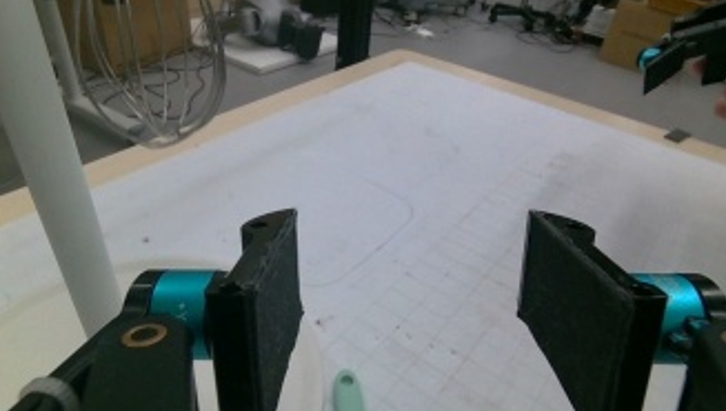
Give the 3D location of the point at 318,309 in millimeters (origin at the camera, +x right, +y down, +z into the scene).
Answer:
(-30, 70, 323)

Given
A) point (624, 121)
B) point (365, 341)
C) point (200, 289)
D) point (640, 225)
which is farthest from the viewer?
point (624, 121)

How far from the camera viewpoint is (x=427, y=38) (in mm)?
3080

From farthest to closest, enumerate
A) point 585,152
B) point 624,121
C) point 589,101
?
1. point 589,101
2. point 624,121
3. point 585,152

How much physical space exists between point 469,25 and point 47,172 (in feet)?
11.781

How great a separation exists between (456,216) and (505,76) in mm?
2431

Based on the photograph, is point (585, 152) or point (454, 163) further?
point (585, 152)

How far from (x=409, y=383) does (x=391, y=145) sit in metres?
0.298

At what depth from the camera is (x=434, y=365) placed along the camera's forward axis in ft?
0.967

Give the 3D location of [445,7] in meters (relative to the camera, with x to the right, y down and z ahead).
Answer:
(0.610, -1.465, 3.624)

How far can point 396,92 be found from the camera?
65.0cm

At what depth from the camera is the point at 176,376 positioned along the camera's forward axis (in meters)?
0.058

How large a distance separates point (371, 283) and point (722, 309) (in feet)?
0.924

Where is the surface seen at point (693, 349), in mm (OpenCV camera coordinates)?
(45, 20, 64)

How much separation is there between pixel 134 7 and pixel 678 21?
2261mm

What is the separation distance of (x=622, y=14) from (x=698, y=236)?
2934mm

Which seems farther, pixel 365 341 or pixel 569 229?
pixel 365 341

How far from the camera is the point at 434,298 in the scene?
0.341m

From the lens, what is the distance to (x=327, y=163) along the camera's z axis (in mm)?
483

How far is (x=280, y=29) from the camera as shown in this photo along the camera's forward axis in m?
2.531

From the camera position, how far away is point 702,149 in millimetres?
609

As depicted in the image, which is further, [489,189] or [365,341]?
[489,189]

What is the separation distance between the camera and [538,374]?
0.295 meters
